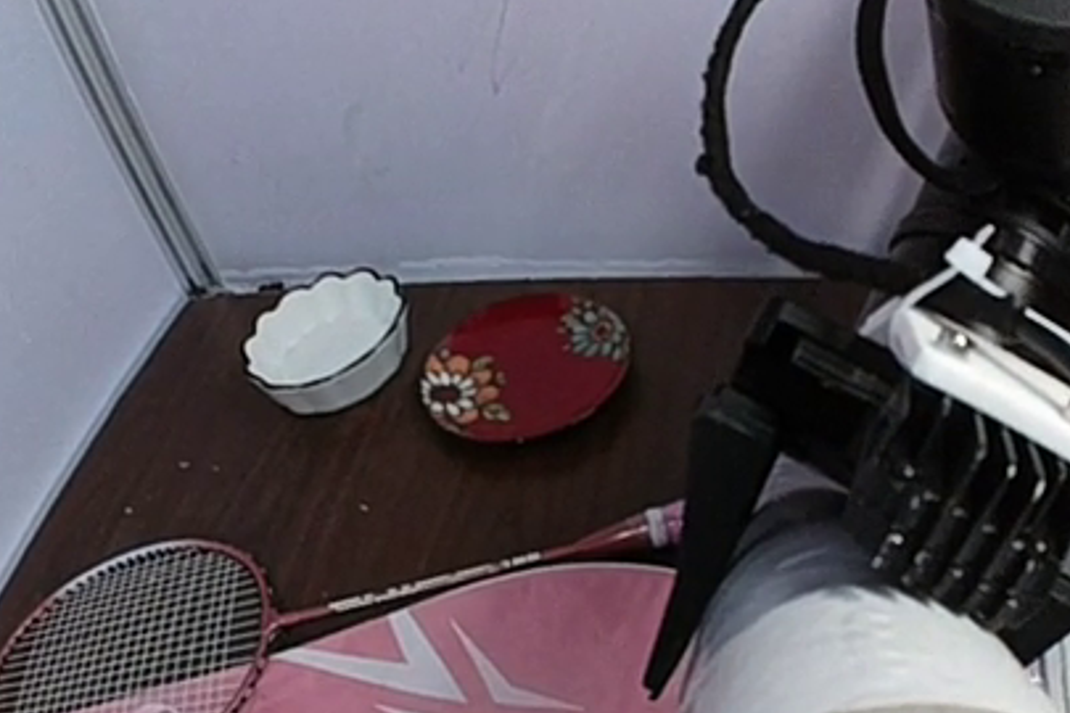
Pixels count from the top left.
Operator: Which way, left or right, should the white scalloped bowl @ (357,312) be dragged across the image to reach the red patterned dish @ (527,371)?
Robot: Right
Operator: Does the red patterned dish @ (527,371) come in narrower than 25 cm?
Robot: Yes
